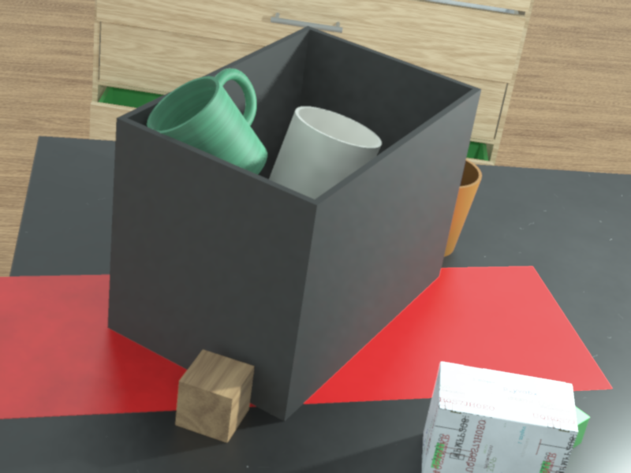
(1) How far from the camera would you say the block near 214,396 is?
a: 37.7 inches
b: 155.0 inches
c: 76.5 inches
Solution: a
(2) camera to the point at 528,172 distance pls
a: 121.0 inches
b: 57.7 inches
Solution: b
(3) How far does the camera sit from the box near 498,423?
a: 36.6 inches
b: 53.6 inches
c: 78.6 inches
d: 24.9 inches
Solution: a
